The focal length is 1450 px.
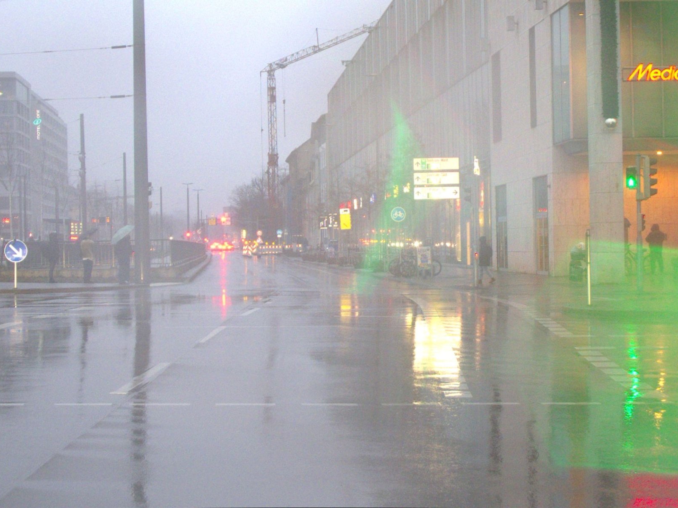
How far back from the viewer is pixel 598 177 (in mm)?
50556

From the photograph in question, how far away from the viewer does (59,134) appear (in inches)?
1531

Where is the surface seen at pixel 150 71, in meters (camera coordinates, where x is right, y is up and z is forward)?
(-5.84, 5.63, 44.91)

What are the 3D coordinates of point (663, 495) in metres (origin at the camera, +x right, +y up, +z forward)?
(1.91, -1.41, 8.56)

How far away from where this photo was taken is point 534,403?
55598mm

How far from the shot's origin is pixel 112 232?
39.3 meters

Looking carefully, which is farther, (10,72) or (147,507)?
(10,72)

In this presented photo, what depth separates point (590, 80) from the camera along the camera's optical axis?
55.4 meters

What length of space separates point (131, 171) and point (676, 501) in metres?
32.0

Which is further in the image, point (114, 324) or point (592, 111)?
point (592, 111)

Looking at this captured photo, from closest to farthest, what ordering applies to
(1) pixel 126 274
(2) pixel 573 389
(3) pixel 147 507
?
1. (3) pixel 147 507
2. (1) pixel 126 274
3. (2) pixel 573 389

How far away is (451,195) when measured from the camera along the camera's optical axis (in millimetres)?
56254

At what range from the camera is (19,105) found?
38518mm

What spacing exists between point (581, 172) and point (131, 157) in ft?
59.1

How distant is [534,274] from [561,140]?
7001 millimetres

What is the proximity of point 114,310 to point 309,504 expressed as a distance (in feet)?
103

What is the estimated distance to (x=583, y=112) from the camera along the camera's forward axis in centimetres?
4797

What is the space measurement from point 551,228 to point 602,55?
1018cm

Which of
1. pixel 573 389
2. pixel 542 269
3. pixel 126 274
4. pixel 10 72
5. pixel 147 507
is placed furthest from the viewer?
pixel 542 269

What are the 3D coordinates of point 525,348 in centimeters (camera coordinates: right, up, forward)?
(717, -360, 5594)

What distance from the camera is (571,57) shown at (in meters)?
55.4

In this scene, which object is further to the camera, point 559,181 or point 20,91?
point 559,181

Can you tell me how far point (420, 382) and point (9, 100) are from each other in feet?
76.6
